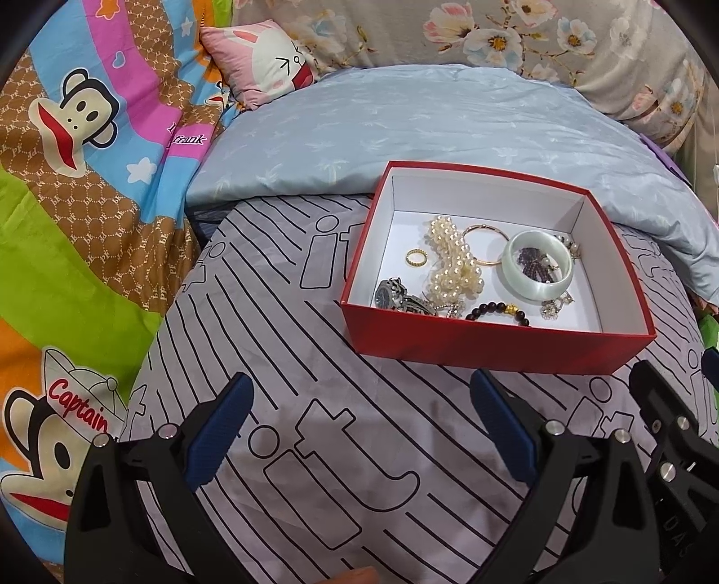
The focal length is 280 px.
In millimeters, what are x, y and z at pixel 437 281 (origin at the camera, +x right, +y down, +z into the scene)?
(64, -8, 218)

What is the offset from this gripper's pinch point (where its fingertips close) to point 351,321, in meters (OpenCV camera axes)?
(-0.005, -0.017, 0.039)

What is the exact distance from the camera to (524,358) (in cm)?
15.8

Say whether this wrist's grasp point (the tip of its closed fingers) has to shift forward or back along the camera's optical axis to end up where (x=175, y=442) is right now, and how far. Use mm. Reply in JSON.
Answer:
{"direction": "back", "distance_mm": 75}

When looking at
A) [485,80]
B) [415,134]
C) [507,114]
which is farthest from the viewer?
[485,80]

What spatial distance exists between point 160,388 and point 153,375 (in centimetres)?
1.9

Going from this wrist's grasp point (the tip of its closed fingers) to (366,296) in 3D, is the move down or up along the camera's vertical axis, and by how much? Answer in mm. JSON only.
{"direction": "up", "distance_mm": 32}

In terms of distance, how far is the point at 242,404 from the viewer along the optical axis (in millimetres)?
92

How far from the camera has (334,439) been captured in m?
0.168

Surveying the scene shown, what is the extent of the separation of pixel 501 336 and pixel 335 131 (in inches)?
16.22

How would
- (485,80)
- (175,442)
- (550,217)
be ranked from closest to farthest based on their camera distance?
(175,442) < (550,217) < (485,80)

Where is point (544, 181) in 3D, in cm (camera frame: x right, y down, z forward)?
(19.3, -11.6, 22.4)

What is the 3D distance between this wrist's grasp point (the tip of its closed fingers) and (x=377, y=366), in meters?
0.072

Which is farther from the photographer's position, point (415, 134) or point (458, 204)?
point (415, 134)

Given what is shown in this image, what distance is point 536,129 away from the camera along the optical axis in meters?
0.385

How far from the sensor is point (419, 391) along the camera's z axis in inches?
7.18

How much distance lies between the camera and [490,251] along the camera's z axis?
253 millimetres

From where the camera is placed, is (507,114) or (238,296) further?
(507,114)

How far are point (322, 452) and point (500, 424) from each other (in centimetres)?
13.1

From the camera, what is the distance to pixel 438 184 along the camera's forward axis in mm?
267

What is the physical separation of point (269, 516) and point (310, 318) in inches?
6.45

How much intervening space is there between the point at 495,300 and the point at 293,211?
0.830ft

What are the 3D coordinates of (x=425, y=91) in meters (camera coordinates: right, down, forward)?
(0.169, -0.515, 0.557)

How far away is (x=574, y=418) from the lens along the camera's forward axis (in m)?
0.144

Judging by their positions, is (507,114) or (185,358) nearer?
(185,358)

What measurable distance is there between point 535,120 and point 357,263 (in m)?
0.579

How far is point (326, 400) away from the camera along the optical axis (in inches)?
7.35
